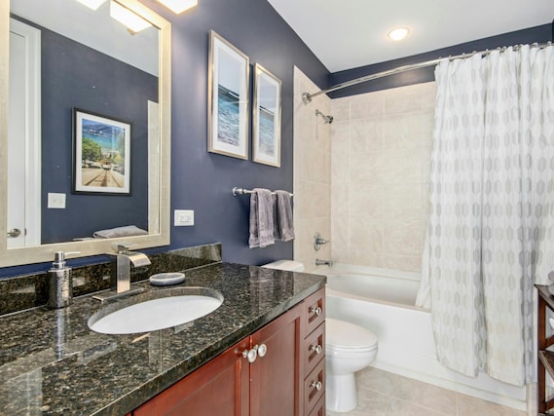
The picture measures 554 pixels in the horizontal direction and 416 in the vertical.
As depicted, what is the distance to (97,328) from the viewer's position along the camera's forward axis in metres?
0.83

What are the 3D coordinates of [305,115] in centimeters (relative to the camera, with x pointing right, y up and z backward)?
(24, 80, -254)

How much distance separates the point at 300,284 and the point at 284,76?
168 centimetres

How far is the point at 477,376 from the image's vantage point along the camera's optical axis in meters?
1.87

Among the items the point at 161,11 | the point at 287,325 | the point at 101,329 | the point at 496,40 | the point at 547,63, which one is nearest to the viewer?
the point at 101,329

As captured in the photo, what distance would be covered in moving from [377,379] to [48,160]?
221 centimetres

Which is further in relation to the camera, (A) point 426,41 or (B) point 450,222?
(A) point 426,41

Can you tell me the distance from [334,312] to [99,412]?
1941 millimetres

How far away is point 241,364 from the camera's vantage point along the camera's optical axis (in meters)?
0.76

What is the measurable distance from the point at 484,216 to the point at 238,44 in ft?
6.13

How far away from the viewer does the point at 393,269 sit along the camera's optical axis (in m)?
2.78

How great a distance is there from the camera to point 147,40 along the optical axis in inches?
47.6

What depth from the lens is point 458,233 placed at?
6.35 feet

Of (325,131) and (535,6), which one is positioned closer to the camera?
(535,6)

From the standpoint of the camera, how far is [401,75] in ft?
9.00

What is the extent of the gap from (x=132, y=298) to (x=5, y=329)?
0.32m

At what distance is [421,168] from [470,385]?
169 centimetres

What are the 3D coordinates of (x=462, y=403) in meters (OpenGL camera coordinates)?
(1.13, -1.19, -1.79)

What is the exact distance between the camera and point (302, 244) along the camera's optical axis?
2475 millimetres

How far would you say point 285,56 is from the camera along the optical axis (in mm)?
2225

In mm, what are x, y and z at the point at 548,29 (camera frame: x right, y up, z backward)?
(2073, 1361, -2248)

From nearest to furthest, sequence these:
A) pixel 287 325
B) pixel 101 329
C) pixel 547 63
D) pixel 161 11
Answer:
pixel 101 329, pixel 287 325, pixel 161 11, pixel 547 63

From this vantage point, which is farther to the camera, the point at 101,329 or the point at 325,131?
the point at 325,131
